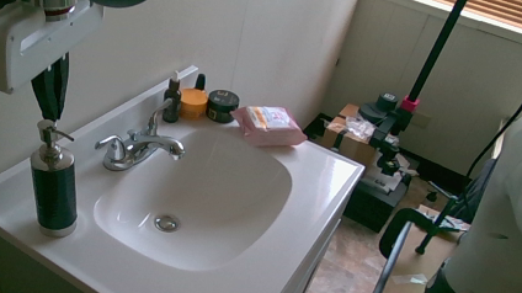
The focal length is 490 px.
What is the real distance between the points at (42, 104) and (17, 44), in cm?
13.3
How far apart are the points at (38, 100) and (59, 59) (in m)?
0.062
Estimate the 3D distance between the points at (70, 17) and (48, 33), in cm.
4.3
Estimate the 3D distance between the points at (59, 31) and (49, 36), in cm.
1.9
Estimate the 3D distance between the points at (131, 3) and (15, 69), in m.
0.169
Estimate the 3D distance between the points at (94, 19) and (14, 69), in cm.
15.6
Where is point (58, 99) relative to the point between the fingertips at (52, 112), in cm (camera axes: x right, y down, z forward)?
1.2, -1.6, -1.2
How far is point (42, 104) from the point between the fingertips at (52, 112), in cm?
3.1
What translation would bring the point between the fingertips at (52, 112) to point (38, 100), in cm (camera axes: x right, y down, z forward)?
-0.8, -0.9, -3.4
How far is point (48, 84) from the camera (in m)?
0.607
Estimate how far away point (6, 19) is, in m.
0.489
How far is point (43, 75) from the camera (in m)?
0.589
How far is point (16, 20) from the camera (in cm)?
49.3
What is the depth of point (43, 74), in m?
0.588
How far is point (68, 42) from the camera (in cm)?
59.4
